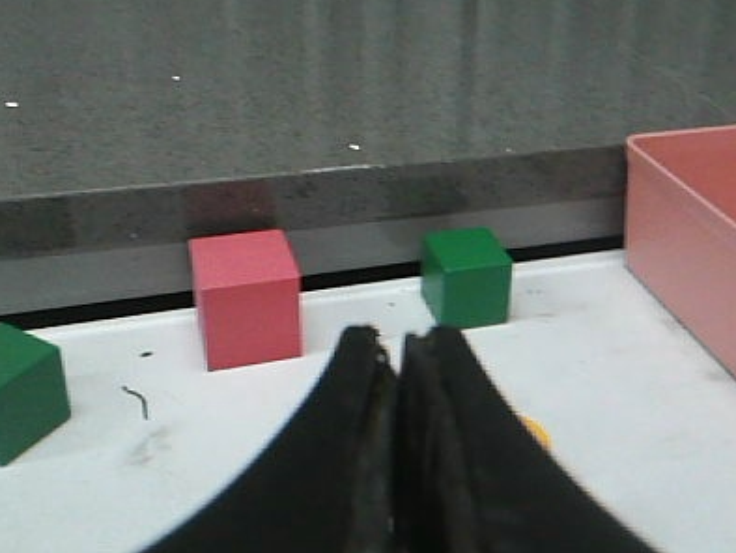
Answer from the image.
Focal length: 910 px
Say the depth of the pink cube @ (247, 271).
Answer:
Roughly 55.6 cm from the viewpoint.
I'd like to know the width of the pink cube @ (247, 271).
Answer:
The pink cube @ (247, 271): about 5.9 cm.
